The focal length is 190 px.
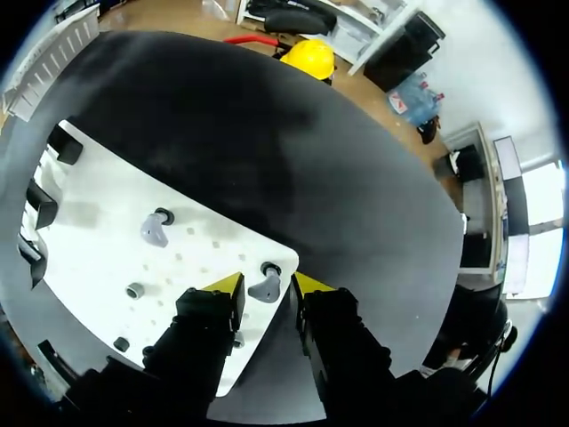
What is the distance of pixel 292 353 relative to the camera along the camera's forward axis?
0.424ft

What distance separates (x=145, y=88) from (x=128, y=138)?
6.0 cm

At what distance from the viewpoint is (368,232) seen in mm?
166

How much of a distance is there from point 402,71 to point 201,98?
190.4cm

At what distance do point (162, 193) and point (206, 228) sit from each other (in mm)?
41

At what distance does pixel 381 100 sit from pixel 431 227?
171.5 cm

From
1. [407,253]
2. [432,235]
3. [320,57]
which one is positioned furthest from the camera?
[320,57]

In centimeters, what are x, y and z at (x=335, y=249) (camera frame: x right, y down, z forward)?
(5.3, 3.6, 15.4)

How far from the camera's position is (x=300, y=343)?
5.22 inches

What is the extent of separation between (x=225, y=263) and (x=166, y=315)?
63 mm

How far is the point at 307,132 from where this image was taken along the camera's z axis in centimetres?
16.3

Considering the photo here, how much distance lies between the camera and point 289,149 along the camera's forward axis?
0.15m

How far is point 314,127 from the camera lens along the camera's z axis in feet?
0.55

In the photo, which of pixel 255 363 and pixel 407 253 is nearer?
pixel 255 363

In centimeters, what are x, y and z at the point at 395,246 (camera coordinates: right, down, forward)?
(13.5, 4.4, 17.5)

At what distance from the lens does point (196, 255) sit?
11.7 cm

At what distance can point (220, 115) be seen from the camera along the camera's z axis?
144 millimetres

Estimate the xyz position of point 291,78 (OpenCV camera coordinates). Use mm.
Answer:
(19, -140, 170)

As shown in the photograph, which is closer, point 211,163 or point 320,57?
point 211,163

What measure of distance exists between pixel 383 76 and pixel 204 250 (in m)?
2.01

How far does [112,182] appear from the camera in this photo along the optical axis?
105 mm

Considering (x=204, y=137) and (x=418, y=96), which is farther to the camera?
(x=418, y=96)

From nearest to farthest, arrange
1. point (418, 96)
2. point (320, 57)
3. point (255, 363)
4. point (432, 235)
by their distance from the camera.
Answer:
point (255, 363) < point (432, 235) < point (320, 57) < point (418, 96)
